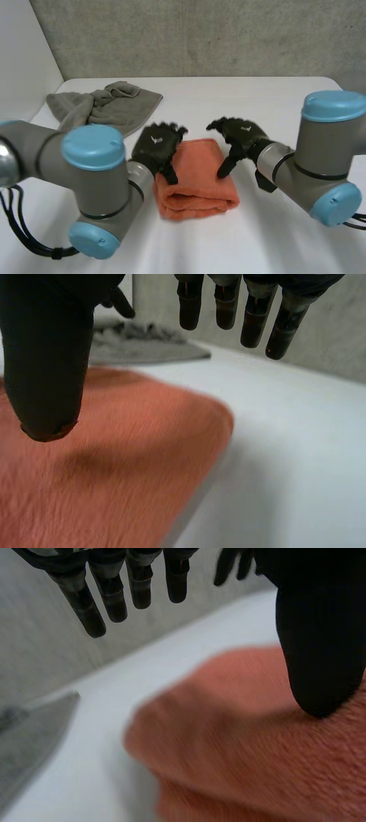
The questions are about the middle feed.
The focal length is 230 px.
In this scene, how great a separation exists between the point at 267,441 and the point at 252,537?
12.7 cm

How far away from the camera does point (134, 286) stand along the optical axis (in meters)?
0.864

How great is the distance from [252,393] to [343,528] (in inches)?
9.77

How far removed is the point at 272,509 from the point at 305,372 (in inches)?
19.14

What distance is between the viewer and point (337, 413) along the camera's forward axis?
0.349 meters

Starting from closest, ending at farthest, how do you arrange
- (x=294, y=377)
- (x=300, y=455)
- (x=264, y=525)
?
(x=264, y=525)
(x=300, y=455)
(x=294, y=377)

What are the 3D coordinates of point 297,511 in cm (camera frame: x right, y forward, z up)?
(9.2, 17.5, -8.1)

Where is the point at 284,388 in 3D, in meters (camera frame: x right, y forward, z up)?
(0.197, 0.426, 0.039)

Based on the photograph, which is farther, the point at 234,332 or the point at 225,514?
the point at 234,332

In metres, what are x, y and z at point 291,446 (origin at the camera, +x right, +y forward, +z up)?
(0.125, 0.253, -0.043)

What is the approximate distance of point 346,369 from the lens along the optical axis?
1.758 ft

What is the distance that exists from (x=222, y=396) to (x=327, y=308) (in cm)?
38.9

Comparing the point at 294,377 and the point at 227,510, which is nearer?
the point at 227,510

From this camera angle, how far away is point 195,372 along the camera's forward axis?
0.450 m

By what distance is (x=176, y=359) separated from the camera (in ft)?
1.603

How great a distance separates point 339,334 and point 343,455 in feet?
1.329

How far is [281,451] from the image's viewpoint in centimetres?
24.3

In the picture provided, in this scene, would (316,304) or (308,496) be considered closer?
(308,496)

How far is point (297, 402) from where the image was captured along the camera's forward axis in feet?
1.209

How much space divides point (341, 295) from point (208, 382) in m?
0.386

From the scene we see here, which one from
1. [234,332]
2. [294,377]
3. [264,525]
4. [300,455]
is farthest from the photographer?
[234,332]

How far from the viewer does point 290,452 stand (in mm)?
243

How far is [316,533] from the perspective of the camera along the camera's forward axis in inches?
6.30
